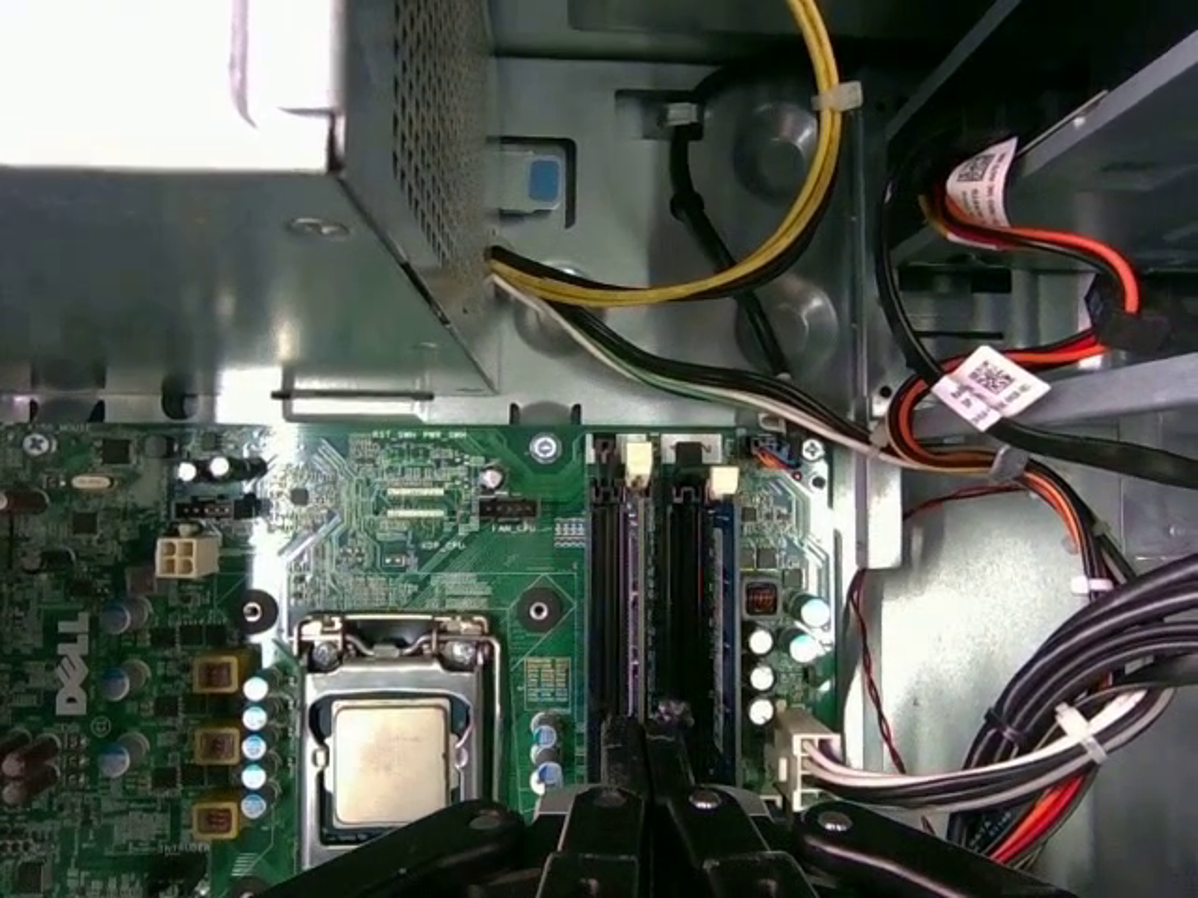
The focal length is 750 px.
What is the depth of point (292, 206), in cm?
6.6
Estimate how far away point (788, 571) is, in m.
0.201
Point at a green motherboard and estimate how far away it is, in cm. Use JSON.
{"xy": [248, 608], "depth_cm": 19.4}
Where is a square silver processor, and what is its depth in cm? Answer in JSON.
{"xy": [394, 743], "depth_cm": 19.0}
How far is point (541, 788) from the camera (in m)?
0.197
